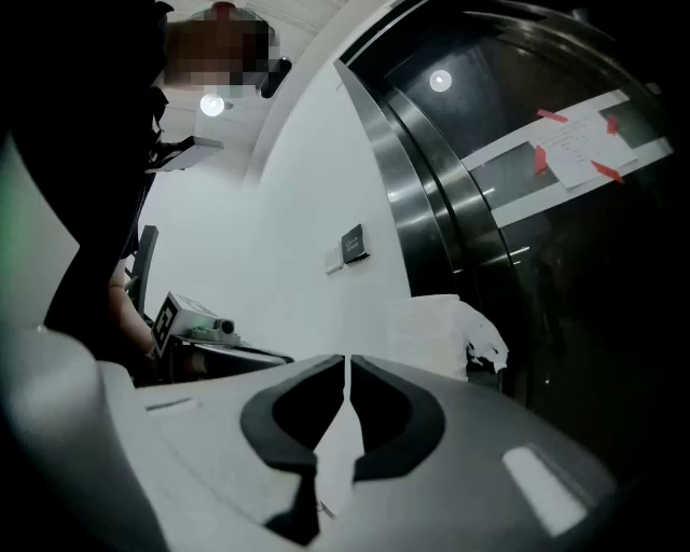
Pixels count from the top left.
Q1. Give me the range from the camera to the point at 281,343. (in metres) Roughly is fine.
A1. roughly 0.75 m

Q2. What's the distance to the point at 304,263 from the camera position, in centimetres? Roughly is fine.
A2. roughly 66 cm

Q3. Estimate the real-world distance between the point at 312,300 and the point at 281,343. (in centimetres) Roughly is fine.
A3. roughly 36 cm

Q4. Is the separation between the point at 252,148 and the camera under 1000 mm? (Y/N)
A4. N

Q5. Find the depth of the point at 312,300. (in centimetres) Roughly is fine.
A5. roughly 59 cm

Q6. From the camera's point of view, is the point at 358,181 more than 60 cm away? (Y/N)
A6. N

